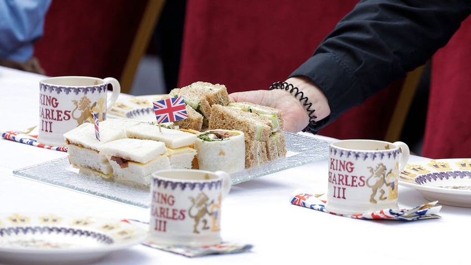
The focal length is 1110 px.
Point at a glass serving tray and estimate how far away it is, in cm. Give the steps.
Position in the image: (142, 198)
Edges: (15, 174), (326, 156)
Size in pixels = sqrt((326 - 15)^2 + (174 - 156)^2) = 312 px
Real size ≈ 36.3 cm
Depth = focal length * real size / size in pixels = 1110 * 36.3 / 312 = 129.1 cm
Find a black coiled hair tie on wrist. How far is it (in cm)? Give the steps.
Position in the image: (301, 99)
Edges: (279, 81), (316, 132)
Size in pixels = sqrt((316 - 279)^2 + (132 - 81)^2) = 63 px
Real size ≈ 9.2 cm
Depth = focal length * real size / size in pixels = 1110 * 9.2 / 63 = 162.1 cm
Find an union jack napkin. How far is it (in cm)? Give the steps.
Position in the image: (376, 215)
Edges: (289, 200), (440, 217)
Size in pixels = sqrt((440 - 289)^2 + (217 - 200)^2) = 152 px
Real size ≈ 16.4 cm
Depth = focal length * real size / size in pixels = 1110 * 16.4 / 152 = 119.8 cm
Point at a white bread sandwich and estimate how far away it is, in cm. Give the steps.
Position in the image: (90, 144)
Edges: (70, 164), (128, 119)
Size in pixels = sqrt((128 - 70)^2 + (164 - 119)^2) = 73 px
Real size ≈ 8.4 cm
Depth = focal length * real size / size in pixels = 1110 * 8.4 / 73 = 127.7 cm
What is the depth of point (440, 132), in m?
2.195
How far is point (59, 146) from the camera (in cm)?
145.2
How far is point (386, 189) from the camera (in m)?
1.187
